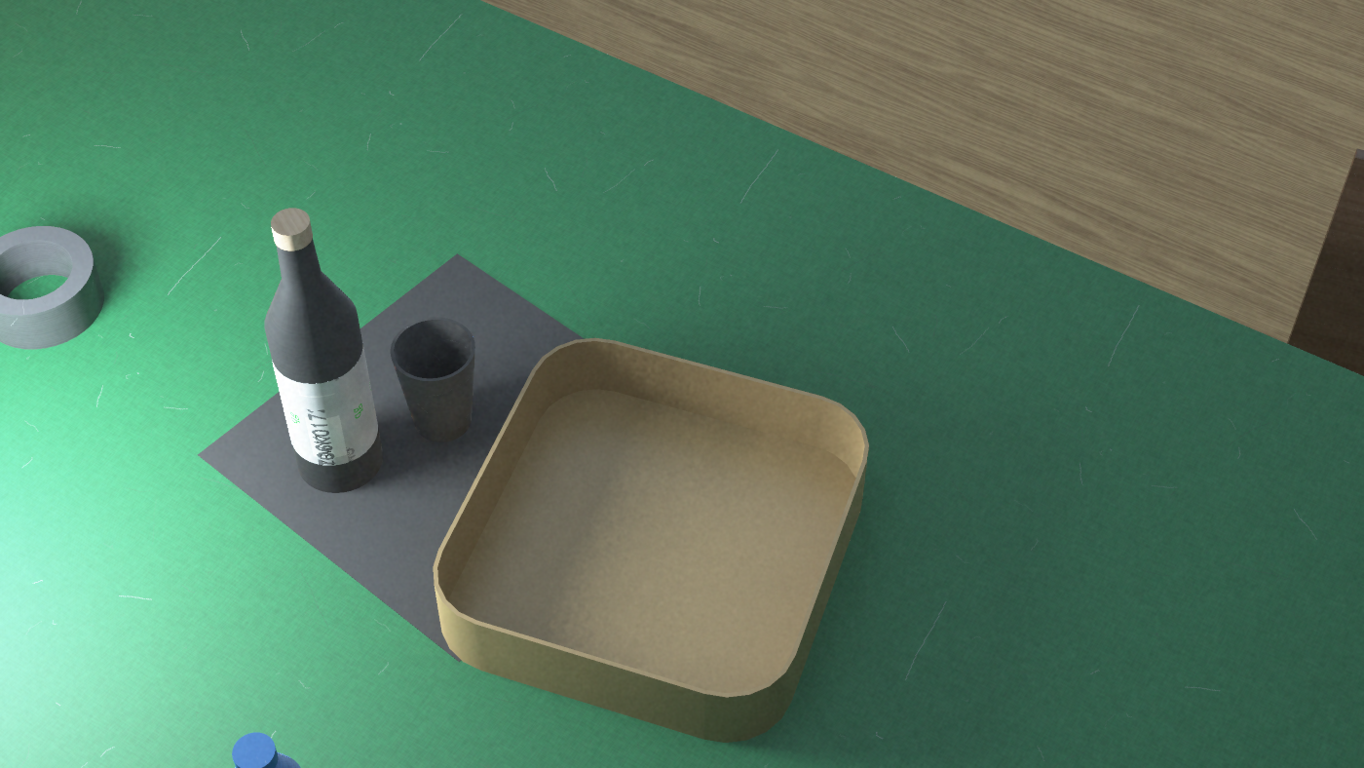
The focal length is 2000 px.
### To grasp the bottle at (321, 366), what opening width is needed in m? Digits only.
0.07

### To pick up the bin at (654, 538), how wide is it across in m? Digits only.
0.32

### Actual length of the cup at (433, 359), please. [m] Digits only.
0.11

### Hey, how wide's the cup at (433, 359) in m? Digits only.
0.06

